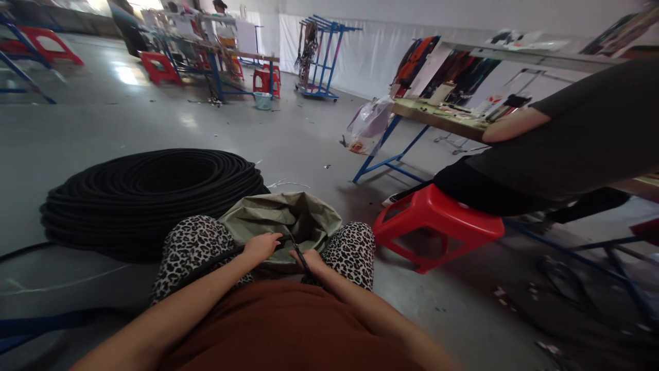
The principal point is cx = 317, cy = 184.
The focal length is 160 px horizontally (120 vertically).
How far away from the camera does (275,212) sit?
754mm

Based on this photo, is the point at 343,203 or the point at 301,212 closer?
the point at 301,212

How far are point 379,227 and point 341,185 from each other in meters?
0.577

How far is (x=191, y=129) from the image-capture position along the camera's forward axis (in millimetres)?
1568

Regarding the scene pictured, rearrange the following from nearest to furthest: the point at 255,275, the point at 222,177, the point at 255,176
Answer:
the point at 255,275
the point at 222,177
the point at 255,176

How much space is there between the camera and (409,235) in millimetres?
1136

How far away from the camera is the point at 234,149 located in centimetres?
153.7

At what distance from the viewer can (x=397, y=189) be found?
1469 mm

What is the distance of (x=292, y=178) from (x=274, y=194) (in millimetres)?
577

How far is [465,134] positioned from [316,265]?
90.2 centimetres

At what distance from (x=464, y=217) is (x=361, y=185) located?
0.823 meters

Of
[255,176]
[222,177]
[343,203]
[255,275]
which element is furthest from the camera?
[343,203]

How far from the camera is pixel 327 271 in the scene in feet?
1.244

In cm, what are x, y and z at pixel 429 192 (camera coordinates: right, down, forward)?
(50.7, 4.9, 73.9)

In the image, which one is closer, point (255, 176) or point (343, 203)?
point (255, 176)

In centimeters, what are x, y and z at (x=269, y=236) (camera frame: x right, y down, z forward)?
(-13.4, 19.3, 44.7)

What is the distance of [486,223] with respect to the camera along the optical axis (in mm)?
621

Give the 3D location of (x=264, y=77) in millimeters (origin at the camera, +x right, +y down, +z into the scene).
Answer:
(-869, -2283, 2624)

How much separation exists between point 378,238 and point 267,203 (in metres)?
0.646

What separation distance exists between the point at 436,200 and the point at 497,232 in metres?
0.232

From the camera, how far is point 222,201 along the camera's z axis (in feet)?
2.278

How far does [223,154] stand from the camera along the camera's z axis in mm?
918
